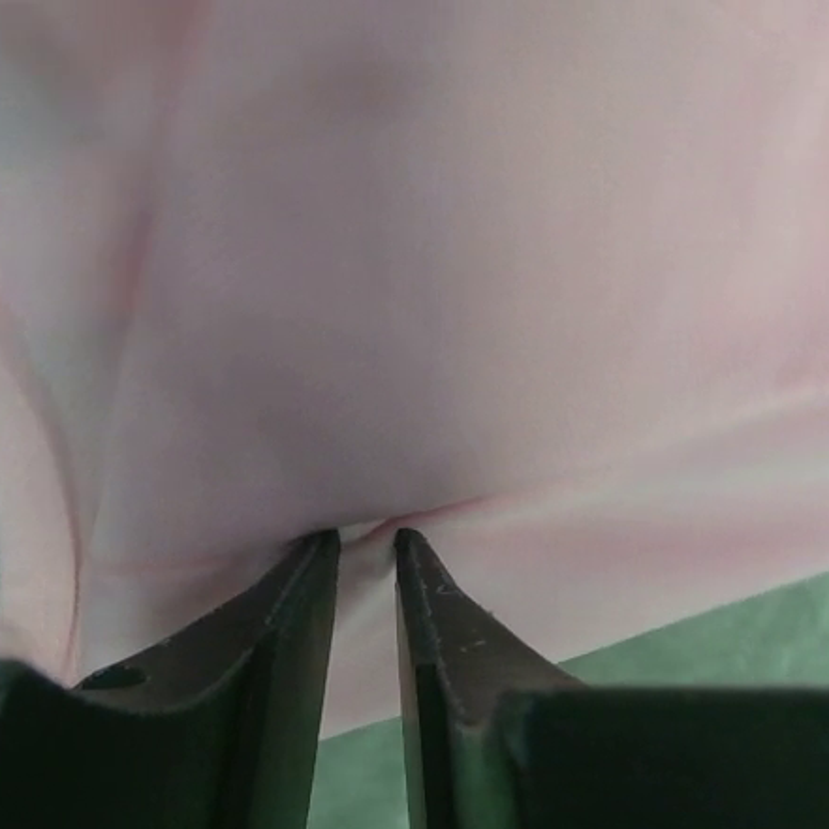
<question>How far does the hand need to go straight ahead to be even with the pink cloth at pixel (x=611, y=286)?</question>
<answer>1.3 inches in the pointing direction.</answer>
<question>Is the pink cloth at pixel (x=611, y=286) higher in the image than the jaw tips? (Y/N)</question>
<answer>Y.</answer>
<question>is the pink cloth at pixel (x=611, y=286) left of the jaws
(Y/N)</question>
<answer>N.</answer>
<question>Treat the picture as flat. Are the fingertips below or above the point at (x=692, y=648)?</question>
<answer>In the picture, the fingertips are above the point at (x=692, y=648).</answer>
